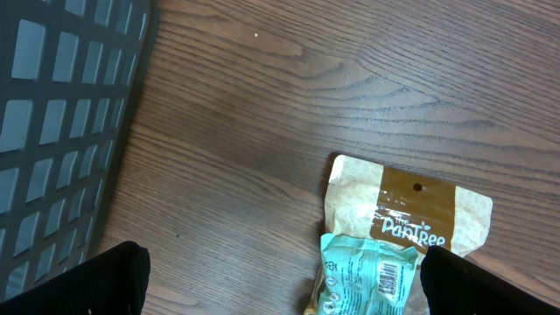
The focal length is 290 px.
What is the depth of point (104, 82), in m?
0.204
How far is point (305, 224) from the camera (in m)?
0.284
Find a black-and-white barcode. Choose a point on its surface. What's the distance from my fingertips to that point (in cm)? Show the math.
Where the fingertips would meet: at (278, 259), depth ~ 9.5 cm
Black-and-white barcode: at (388, 269), depth ~ 23.2 cm
Forward = object depth - fingertip depth = 23.2 - 9.5 = 13.7 cm
Right of the fingertips ~ 8.8 cm
Down from the fingertips ~ 5.8 cm
Distance = sqrt(forward**2 + right**2 + down**2) = sqrt(13.7**2 + 8.8**2 + 5.8**2) = 17.3 cm
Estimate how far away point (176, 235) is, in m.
0.295
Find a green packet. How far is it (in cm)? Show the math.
Location: (368, 269)
Edges: (324, 274), (413, 278)
Size in the image = sqrt((413 - 324)**2 + (278 - 274)**2) = 89 px
Actual size ~ 7.3 cm
Depth = focal length * actual size / size in the image = 290 * 7.3 / 89 = 23.8 cm
